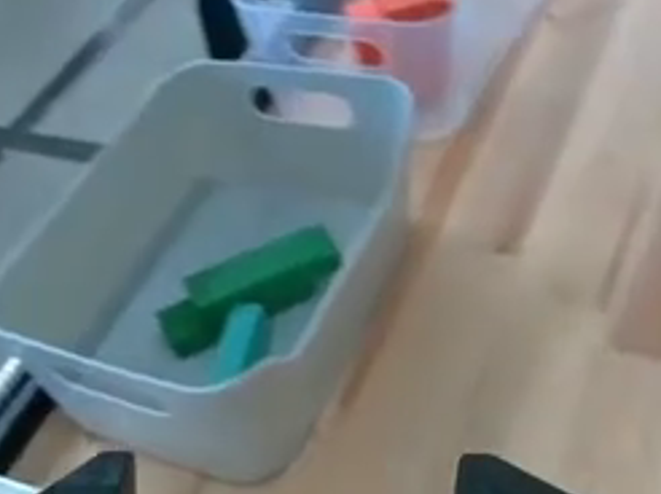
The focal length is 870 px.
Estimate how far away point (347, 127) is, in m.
0.442
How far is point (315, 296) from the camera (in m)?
0.438
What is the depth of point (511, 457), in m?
0.362
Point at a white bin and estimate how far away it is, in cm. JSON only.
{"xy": [216, 175], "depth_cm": 50.0}
